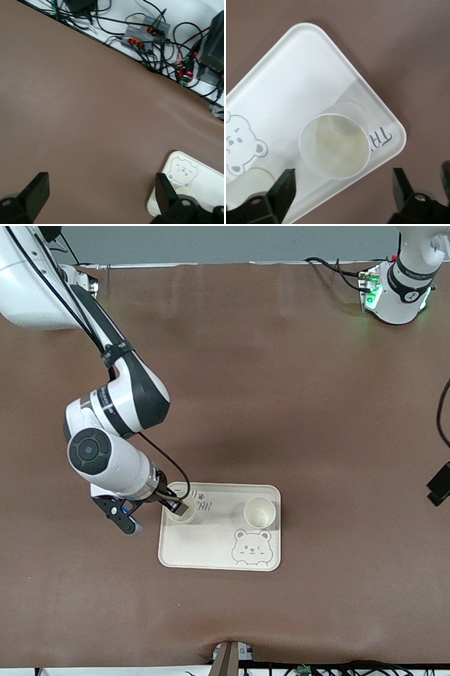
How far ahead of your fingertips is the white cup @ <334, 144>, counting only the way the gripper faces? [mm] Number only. 119
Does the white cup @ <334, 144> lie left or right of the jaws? left
